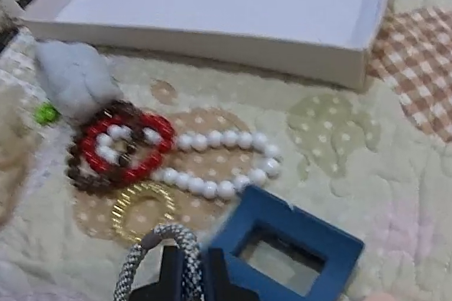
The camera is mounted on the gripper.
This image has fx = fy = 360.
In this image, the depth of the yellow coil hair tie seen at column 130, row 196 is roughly 21.6 centimetres.
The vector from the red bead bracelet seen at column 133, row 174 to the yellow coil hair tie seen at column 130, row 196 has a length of 1.4 centimetres.
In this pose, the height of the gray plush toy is 4.6 centimetres.
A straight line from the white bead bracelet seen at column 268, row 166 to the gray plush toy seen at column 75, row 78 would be 14.4 centimetres long.
